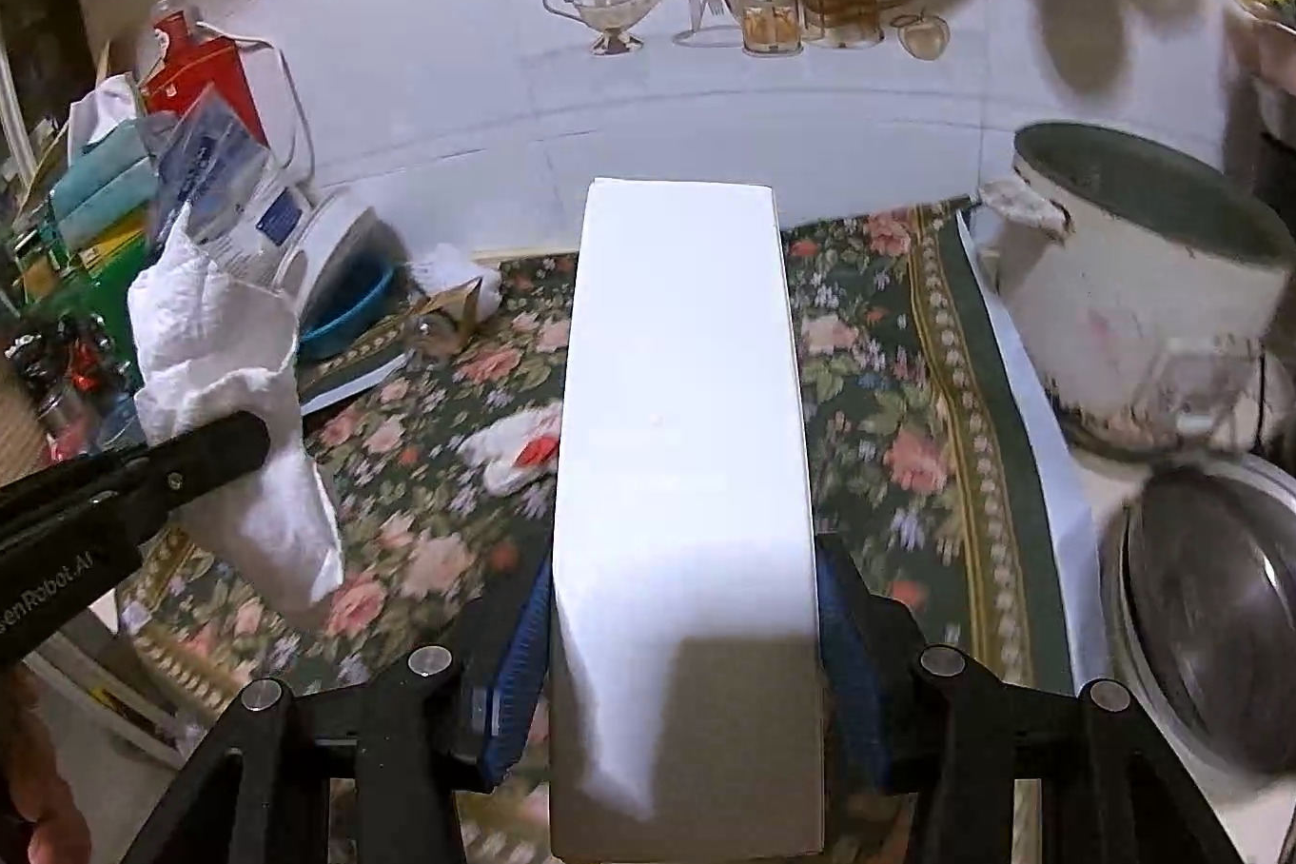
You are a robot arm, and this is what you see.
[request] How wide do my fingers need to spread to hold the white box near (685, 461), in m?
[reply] 0.050 m
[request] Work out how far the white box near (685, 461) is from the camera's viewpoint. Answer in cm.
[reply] 11.5 cm
